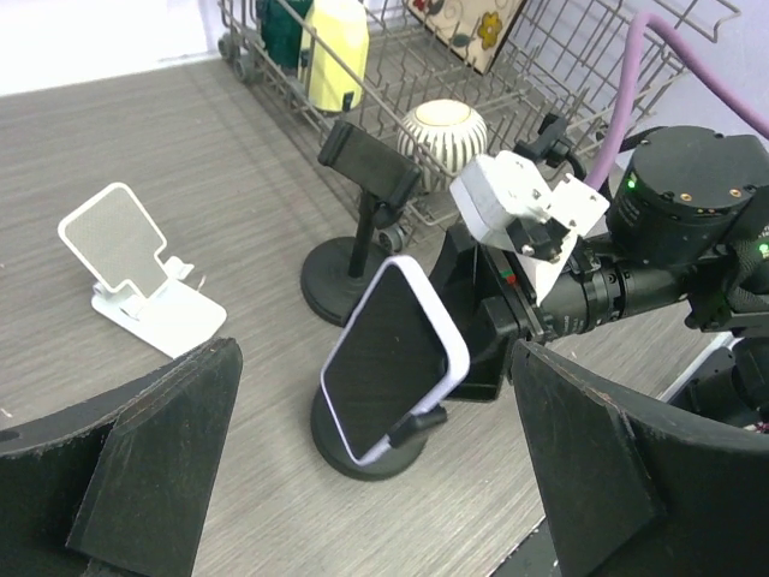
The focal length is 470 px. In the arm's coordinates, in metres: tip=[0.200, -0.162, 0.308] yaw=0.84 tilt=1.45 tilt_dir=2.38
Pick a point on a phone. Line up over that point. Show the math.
Phone: at (399, 357)
Going straight down, the gripper lands at: (288, 499)
Offset right in the picture ≈ 0.036 m
Offset up in the picture ≈ 0.043 m
Picture right, in the arm's axes = (cos(yaw), sin(yaw)) = (cos(0.84), sin(0.84)) = (0.667, 0.745)
Picture up, in the arm's axes = (-sin(yaw), cos(yaw)) = (-0.745, 0.667)
Move = offset right × picture right + offset up × picture up = 0.036 × (0.667, 0.745) + 0.043 × (-0.745, 0.667) = (-0.008, 0.056) m
New position = tip + move = (0.200, -0.162) + (-0.008, 0.056) = (0.192, -0.106) m
Length of the move = √((-0.008)² + 0.056²) = 0.057 m
Already lined up (within 0.02 m)? 0.057 ≥ 0.02, so no
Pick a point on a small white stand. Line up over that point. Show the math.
Small white stand: at (111, 233)
Going straight down, the gripper lands at: (288, 499)
Offset right in the picture ≈ -0.165 m
Offset up in the picture ≈ 0.172 m
Picture right, in the arm's axes = (cos(yaw), sin(yaw)) = (cos(0.84), sin(0.84)) = (0.667, 0.745)
Picture up, in the arm's axes = (-sin(yaw), cos(yaw)) = (-0.745, 0.667)
Move = offset right × picture right + offset up × picture up = -0.165 × (0.667, 0.745) + 0.172 × (-0.745, 0.667) = (-0.238, -0.008) m
New position = tip + move = (0.200, -0.162) + (-0.238, -0.008) = (-0.038, -0.170) m
Length of the move = √((-0.238)² + (-0.008)²) = 0.238 m
Already lined up (within 0.02 m)? 0.238 ≥ 0.02, so no
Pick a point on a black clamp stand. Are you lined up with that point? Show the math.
Black clamp stand: at (340, 267)
Going straight down, the gripper lands at: (288, 499)
Offset right in the picture ≈ 0.029 m
Offset up in the picture ≈ 0.226 m
Picture right, in the arm's axes = (cos(yaw), sin(yaw)) = (cos(0.84), sin(0.84)) = (0.667, 0.745)
Picture up, in the arm's axes = (-sin(yaw), cos(yaw)) = (-0.745, 0.667)
Move = offset right × picture right + offset up × picture up = 0.029 × (0.667, 0.745) + 0.226 × (-0.745, 0.667) = (-0.149, 0.172) m
New position = tip + move = (0.200, -0.162) + (-0.149, 0.172) = (0.051, 0.010) m
Length of the move = √((-0.149)² + 0.172²) = 0.228 m
Lined up (within 0.02 m)? 0.228 ≥ 0.02, so no
